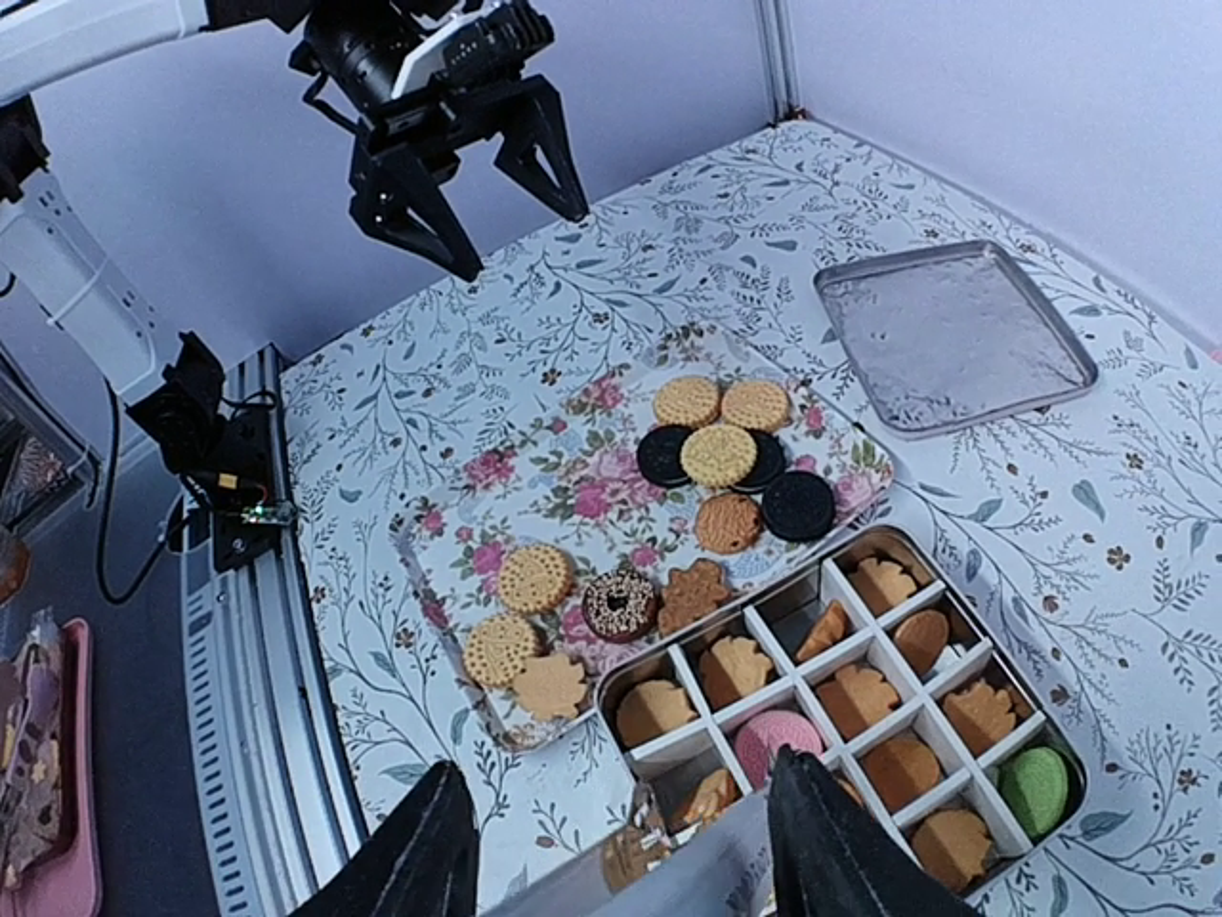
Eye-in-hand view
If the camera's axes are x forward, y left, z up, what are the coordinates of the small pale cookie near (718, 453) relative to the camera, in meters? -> 0.407, -0.067, 0.001
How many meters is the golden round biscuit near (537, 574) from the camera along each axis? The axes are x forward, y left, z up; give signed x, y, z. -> 0.398, 0.047, -0.074
